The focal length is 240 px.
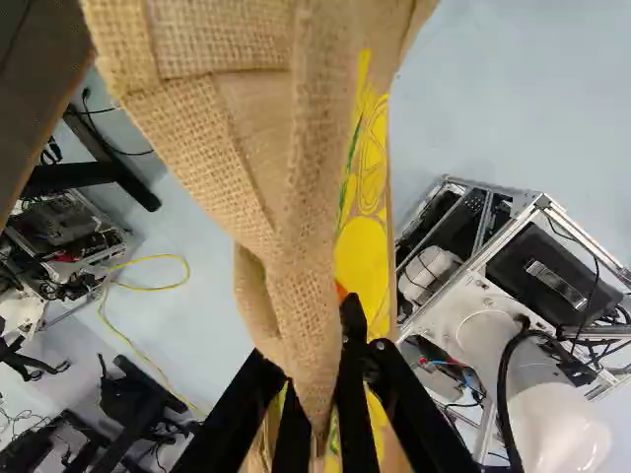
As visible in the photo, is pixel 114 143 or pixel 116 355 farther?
pixel 116 355

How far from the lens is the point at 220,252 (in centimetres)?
116.0

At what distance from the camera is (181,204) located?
1088 millimetres

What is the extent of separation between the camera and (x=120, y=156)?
102.8 cm

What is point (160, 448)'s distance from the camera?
180.0 cm

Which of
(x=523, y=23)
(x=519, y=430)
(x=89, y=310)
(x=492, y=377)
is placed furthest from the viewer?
(x=89, y=310)

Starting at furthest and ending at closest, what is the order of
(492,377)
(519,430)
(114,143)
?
(114,143) → (492,377) → (519,430)

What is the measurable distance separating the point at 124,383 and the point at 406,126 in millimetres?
2158

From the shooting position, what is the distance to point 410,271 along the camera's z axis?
614 millimetres

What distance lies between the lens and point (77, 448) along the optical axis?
6.010ft

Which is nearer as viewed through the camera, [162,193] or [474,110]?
[474,110]

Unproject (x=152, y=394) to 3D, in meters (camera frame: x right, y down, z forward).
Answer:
(-1.123, 0.972, 1.503)

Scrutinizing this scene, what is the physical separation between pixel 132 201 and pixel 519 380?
1484mm

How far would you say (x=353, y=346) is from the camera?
126 millimetres

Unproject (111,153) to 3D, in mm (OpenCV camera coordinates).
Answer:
(-946, -409, 1024)

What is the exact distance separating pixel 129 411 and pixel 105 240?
1.12 meters

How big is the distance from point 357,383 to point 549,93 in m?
1.18

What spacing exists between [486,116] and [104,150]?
156.0cm

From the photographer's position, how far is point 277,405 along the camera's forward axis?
0.11 meters

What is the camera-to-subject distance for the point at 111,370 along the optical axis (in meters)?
1.56

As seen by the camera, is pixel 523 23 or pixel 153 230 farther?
pixel 153 230

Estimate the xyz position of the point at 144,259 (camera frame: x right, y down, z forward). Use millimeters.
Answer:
(-944, 75, 1220)

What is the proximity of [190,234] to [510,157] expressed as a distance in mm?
1399
